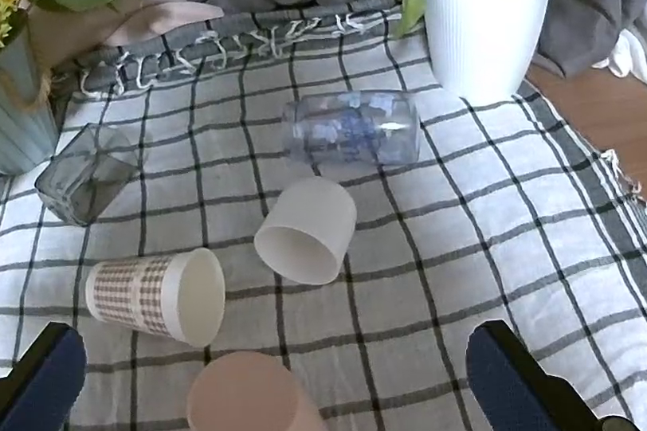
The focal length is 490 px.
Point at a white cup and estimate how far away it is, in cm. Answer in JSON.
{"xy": [308, 231], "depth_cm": 34.3}
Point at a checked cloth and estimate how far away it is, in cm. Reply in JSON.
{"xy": [428, 358], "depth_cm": 32.5}
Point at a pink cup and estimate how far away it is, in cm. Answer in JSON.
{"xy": [260, 426], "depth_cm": 21.7}
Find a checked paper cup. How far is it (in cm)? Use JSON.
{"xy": [153, 295], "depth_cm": 33.0}
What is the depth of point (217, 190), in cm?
47.3
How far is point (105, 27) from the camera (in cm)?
61.9
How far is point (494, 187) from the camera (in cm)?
41.8
